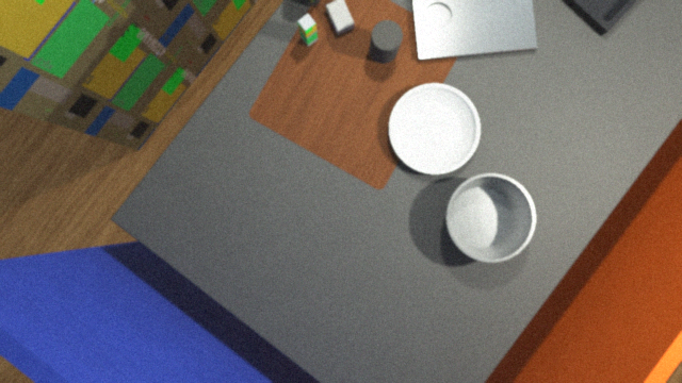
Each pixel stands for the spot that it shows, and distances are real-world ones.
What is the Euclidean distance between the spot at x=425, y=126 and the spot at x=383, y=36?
0.14 m
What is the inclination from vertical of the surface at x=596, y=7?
90 deg
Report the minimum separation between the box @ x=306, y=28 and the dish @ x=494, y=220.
0.30 m
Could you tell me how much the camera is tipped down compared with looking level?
87 deg
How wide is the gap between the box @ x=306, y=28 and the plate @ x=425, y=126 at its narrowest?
0.15 m
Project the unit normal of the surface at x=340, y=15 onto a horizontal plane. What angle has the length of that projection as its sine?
0 deg
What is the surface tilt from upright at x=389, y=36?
90 deg
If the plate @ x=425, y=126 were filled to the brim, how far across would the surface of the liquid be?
0.12 m
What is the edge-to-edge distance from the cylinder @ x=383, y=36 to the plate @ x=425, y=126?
0.05 m
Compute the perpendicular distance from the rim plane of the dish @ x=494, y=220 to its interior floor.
0.05 m
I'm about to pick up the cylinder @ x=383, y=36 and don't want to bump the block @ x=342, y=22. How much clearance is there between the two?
0.03 m
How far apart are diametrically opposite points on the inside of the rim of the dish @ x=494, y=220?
0.11 m
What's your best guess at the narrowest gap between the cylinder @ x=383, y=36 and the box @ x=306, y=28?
0.08 m
